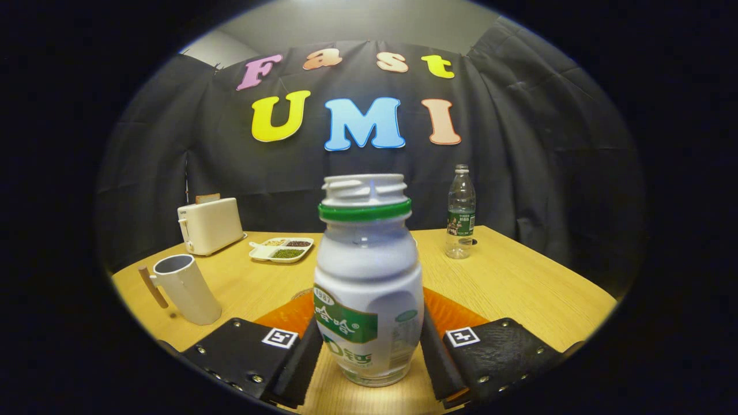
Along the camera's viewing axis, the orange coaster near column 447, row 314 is 93 millimetres out.
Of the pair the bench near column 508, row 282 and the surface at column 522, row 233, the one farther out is the surface at column 522, row 233.
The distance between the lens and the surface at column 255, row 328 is 62 millimetres.
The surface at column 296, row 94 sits 688 millimetres from the camera.
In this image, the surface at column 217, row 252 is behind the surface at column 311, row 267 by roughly 83 millimetres.
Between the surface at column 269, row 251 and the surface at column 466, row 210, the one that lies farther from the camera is the surface at column 269, row 251.
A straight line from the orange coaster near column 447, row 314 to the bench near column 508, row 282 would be 249 millimetres long.
